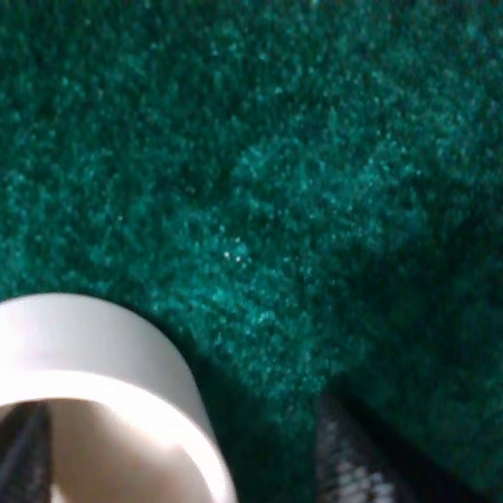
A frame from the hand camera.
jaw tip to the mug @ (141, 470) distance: 16 millimetres
